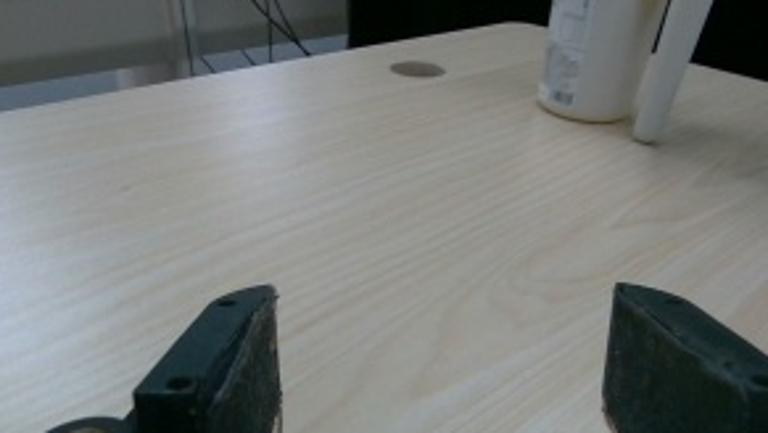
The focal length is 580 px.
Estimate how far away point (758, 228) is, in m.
0.30
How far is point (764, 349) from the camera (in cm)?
22.4
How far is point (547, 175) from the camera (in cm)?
34.0
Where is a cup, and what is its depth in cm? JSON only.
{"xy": [597, 38], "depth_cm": 37.1}
